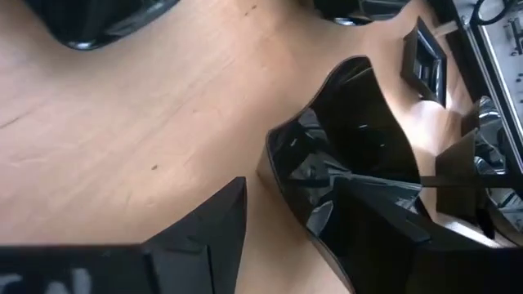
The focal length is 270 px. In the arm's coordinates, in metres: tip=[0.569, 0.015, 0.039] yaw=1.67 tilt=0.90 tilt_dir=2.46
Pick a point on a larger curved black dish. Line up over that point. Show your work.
Larger curved black dish: at (86, 23)
Where the gripper would land: (287, 192)
Error right in the picture ≈ -0.075 m
Error up in the picture ≈ 0.043 m
Picture right, in the arm's axes = (cos(yaw), sin(yaw)) = (cos(1.67), sin(1.67)) = (-0.099, 0.995)
Picture up, in the arm's axes = (-sin(yaw), cos(yaw)) = (-0.995, -0.099)
Move = error right × picture right + error up × picture up = -0.075 × (-0.099, 0.995) + 0.043 × (-0.995, -0.099) = (-0.035, -0.079) m
Target = tip + move = (0.569, 0.015) + (-0.035, -0.079) = (0.534, -0.064) m
Length of the move = √((-0.035)² + (-0.079)²) = 0.086 m
Lined up to begin with (within 0.02 m)? 0.086 ≥ 0.02, so no
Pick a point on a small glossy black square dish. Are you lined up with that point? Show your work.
Small glossy black square dish: at (423, 69)
Where the gripper would land: (287, 192)
Error right in the picture ≈ 0.171 m
Error up in the picture ≈ 0.115 m
Picture right, in the arm's axes = (cos(yaw), sin(yaw)) = (cos(1.67), sin(1.67)) = (-0.099, 0.995)
Picture up, in the arm's axes = (-sin(yaw), cos(yaw)) = (-0.995, -0.099)
Move = error right × picture right + error up × picture up = 0.171 × (-0.099, 0.995) + 0.115 × (-0.995, -0.099) = (-0.131, 0.159) m
Target = tip + move = (0.569, 0.015) + (-0.131, 0.159) = (0.438, 0.174) m
Length of the move = √((-0.131)² + 0.159²) = 0.206 m
Lined up (within 0.02 m)? 0.206 ≥ 0.02, so no
